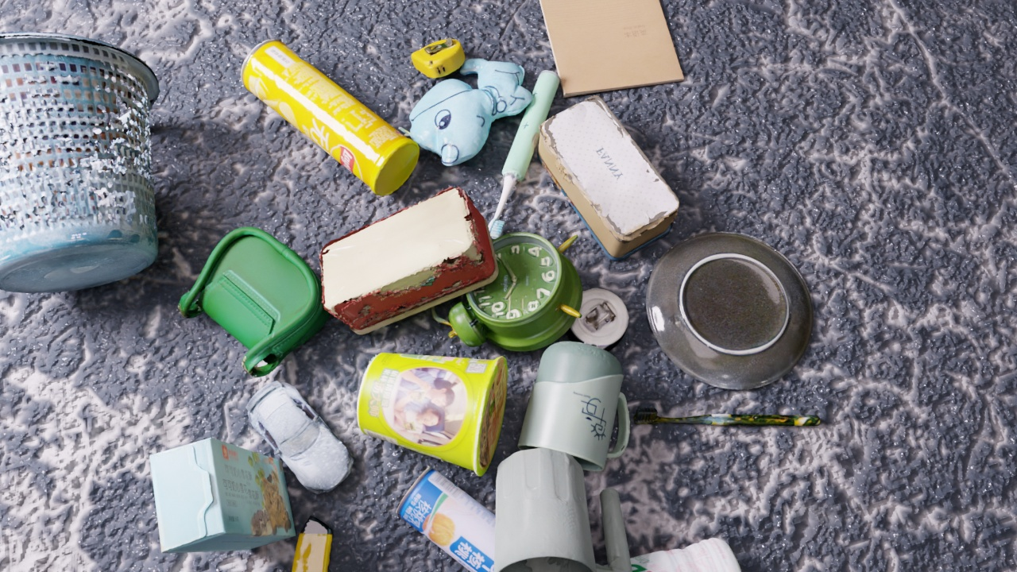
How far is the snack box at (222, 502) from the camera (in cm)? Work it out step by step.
Edge pixels: (154, 494), (288, 495)
Real size parallel to the image plane ≈ 11.4 cm
Apparent size = √((288 − 154)² + (495 − 494)²) = 134 px
Focal length ≈ 730 px
Distance from the camera = focal length × real size / apparent size = 730 × 11.4 / 134 = 62.1 cm
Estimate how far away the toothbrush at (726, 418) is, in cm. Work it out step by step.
Edge pixels: (634, 415), (820, 421)
Real size parallel to the image plane ≈ 18.6 cm
Apparent size = √((820 − 634)² + (421 − 415)²) = 186 px
Distance from the camera = focal length × real size / apparent size = 730 × 18.6 / 186 = 73.0 cm
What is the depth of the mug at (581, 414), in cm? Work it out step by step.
Edge pixels: (613, 356), (582, 467)
Real size parallel to the image plane ≈ 11.2 cm
Apparent size = √((613 − 582)² + (467 − 356)²) = 115 px
Distance from the camera = focal length × real size / apparent size = 730 × 11.2 / 115 = 71.1 cm
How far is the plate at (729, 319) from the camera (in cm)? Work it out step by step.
Edge pixels: (647, 310), (813, 311)
Real size parallel to the image plane ≈ 17.5 cm
Apparent size = √((813 − 647)² + (311 − 310)²) = 166 px
Distance from the camera = focal length × real size / apparent size = 730 × 17.5 / 166 = 77.0 cm
